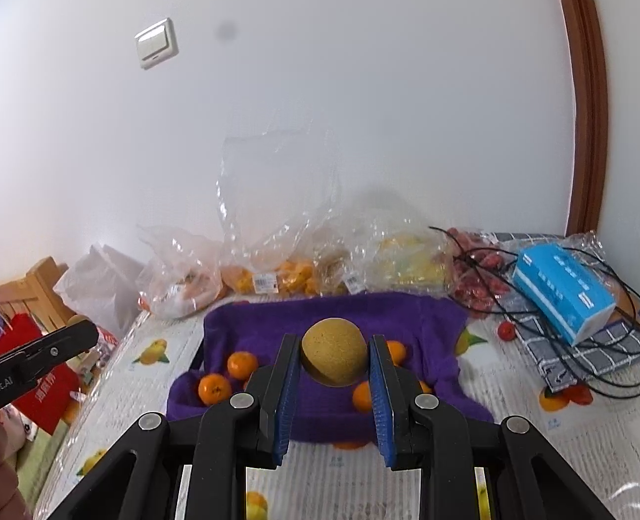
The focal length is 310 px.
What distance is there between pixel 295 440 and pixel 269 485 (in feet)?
0.203

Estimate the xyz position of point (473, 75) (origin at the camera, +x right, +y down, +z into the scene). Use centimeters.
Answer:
(25.9, -32.1, 40.8)

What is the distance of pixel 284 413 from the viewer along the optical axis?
0.258ft

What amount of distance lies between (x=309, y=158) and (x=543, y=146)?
1.480 ft

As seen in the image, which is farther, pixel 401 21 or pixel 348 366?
pixel 401 21

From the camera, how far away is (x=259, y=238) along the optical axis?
375 millimetres

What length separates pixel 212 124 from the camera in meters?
0.511

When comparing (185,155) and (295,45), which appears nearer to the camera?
(295,45)

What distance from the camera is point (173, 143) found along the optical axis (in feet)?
1.754

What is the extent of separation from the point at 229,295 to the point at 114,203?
395mm

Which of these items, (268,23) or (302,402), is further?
(268,23)

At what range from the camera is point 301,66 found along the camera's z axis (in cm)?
44.4

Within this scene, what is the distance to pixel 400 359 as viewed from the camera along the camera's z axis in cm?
34.5

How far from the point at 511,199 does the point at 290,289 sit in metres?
0.458

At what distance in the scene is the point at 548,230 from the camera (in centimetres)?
52.5

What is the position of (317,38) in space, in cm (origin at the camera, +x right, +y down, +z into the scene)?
(-0.9, -37.2, 41.5)

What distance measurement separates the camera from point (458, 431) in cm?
6.2

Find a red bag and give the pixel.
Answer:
(56, 400)
